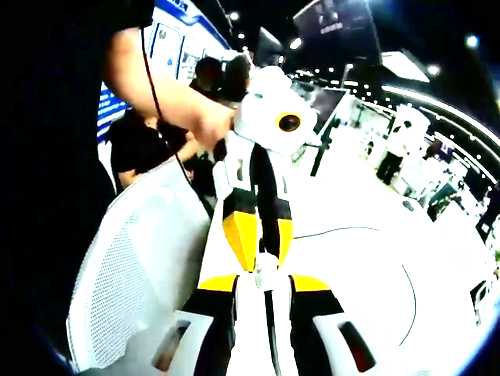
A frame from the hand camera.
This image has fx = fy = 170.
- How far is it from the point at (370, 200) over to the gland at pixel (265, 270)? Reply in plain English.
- distance from the point at (370, 200) to the gland at pixel (265, 270) is roughly 69 cm
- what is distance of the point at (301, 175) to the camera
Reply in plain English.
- The photo places the point at (301, 175) at a depth of 65 cm.
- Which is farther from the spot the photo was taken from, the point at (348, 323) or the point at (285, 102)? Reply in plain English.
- From the camera's viewpoint, the farther of the point at (348, 323) and the point at (285, 102) is the point at (285, 102).
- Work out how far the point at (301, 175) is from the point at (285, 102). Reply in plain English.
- The straight-line distance between the point at (301, 175) and the point at (285, 102) is 54 cm.
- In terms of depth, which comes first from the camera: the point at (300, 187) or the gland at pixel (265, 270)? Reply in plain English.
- Comparing the point at (300, 187) with the gland at pixel (265, 270), the nearer to the camera is the gland at pixel (265, 270).
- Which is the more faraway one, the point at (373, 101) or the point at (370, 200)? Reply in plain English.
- Of the point at (373, 101) and the point at (370, 200), the camera is farther from the point at (373, 101).
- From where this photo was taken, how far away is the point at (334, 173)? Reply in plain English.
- Relative to the camera, the point at (334, 173) sits at a depth of 257 cm.
